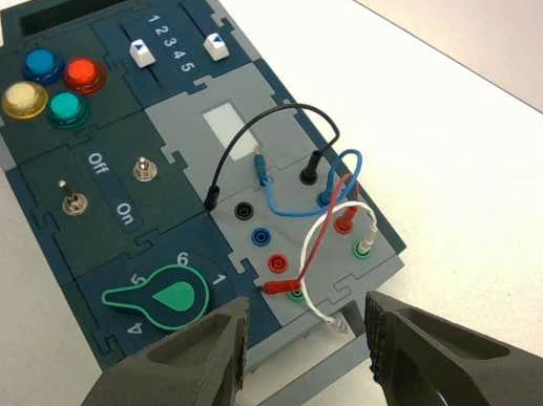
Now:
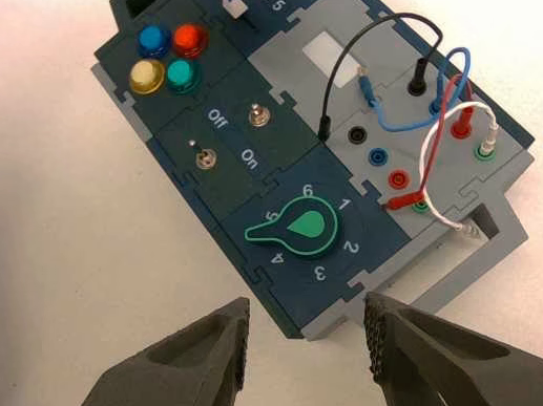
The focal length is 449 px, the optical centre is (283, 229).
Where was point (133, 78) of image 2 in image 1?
[8, 98]
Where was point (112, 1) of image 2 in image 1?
[4, 13]
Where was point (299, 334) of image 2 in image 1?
out of view
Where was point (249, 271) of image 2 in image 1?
[99, 338]
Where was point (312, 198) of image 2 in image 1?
[186, 268]
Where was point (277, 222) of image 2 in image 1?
[143, 289]
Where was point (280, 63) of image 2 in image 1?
[179, 122]
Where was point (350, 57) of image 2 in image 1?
[249, 133]
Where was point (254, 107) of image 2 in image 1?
[141, 160]
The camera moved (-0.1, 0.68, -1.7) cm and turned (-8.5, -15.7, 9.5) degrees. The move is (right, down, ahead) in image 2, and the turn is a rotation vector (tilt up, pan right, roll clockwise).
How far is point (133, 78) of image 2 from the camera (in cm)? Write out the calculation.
Same point in image 1: (8, 98)
Lens distortion: small
Corrected for the turn = (8, 98) rotated by (8.5, 15.7, -9.5) degrees = (127, 78)
Disparity in x = 127 - 133 = -6 px, too small to triangulate
Depth ~ 37.4 cm
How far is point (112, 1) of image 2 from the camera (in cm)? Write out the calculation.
Same point in image 1: (4, 13)
Lens distortion: small
Corrected for the turn = (4, 13) rotated by (8.5, 15.7, -9.5) degrees = (106, -2)
Disparity in x = 106 - 112 = -6 px, too small to triangulate
Depth ~ 40.9 cm
